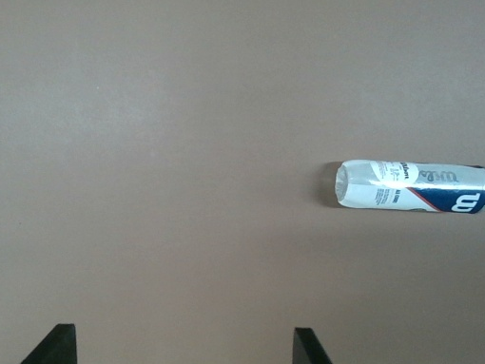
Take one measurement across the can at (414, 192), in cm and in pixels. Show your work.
Actual span ≈ 7.1 cm
Edge pixels: (413, 210), (416, 163)
Apparent span = √((416 - 413)² + (210 - 163)²) = 47 px
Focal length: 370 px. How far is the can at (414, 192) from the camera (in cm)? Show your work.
Distance from the camera = focal length × actual span / apparent span = 370 × 7.1 / 47 = 55.9 cm
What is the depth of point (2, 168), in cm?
62.7
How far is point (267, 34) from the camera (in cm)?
57.5
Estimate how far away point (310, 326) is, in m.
0.660
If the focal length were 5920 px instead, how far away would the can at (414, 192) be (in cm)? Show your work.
Distance from the camera = focal length × actual span / apparent span = 5920 × 7.1 / 47 = 894.3 cm
